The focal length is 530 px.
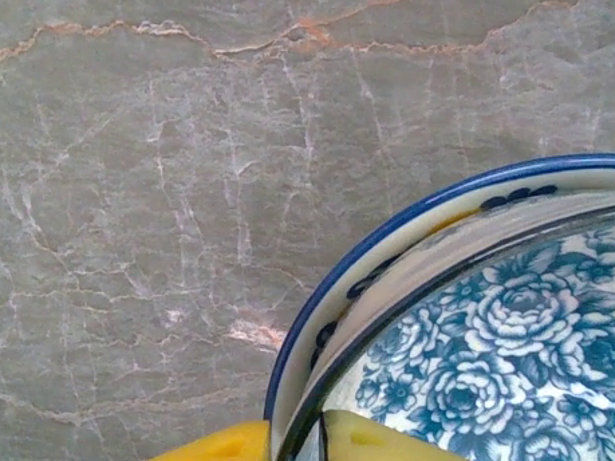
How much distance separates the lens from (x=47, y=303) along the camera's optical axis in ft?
0.542

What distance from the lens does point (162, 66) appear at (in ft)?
0.487

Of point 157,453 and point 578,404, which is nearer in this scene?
point 578,404

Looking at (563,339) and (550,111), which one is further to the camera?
(550,111)

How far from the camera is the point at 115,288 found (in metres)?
0.163

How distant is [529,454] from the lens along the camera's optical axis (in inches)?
5.22

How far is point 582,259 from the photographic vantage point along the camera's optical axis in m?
0.114

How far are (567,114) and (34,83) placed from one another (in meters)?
0.151

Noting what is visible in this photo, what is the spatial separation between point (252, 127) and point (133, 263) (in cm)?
5.6

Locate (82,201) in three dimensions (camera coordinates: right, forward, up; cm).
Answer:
(-6.8, 15.8, 0.9)

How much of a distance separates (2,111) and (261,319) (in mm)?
99

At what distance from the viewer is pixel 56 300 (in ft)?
0.541

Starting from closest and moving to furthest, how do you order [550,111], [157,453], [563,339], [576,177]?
[576,177], [563,339], [550,111], [157,453]

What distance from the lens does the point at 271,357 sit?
0.164 m

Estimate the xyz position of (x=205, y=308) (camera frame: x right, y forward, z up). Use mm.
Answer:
(-32, 163, -24)

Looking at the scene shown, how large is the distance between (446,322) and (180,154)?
3.44 inches

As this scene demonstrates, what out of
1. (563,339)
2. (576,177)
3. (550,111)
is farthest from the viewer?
(550,111)

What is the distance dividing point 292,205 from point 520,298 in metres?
0.067

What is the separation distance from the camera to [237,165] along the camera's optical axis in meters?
0.153

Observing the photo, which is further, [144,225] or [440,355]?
[144,225]

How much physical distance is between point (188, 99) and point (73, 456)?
0.127 metres

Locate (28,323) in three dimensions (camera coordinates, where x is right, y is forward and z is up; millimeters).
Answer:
(-90, 167, -30)

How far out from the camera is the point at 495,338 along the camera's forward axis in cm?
12.4
